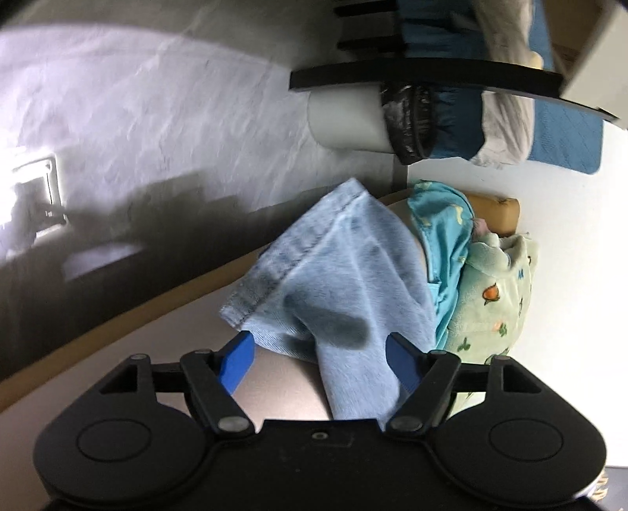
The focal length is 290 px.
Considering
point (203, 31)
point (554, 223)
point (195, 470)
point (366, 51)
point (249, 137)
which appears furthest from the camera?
point (554, 223)

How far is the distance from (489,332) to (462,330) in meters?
0.11

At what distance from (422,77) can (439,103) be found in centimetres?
25.6

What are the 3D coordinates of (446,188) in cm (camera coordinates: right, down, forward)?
(37.9, -24.6, 79.9)

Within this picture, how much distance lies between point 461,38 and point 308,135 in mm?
483

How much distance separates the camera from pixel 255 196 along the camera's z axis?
0.58 metres

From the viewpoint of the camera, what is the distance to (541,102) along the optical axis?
664 mm

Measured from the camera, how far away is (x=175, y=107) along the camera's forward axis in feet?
1.22

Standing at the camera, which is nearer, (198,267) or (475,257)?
(198,267)

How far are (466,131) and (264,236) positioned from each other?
0.56m

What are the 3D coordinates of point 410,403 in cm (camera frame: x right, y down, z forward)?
(2.4, 3.6, 7.1)

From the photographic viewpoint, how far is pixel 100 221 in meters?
0.32

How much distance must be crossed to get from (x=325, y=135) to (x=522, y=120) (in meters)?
0.49

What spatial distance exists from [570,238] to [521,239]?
19.20 inches

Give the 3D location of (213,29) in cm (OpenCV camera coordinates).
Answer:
(-19.2, -43.0, 36.2)

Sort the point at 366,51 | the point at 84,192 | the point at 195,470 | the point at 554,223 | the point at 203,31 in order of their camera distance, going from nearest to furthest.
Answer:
the point at 195,470, the point at 84,192, the point at 203,31, the point at 366,51, the point at 554,223

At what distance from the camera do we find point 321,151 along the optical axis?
0.74 meters

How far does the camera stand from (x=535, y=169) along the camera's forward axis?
84.8 centimetres

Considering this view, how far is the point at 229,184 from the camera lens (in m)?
0.52

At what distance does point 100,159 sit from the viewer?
29.8cm

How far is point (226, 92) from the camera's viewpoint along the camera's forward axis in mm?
443

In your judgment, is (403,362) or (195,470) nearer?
(195,470)

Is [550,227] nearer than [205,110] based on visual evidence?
No
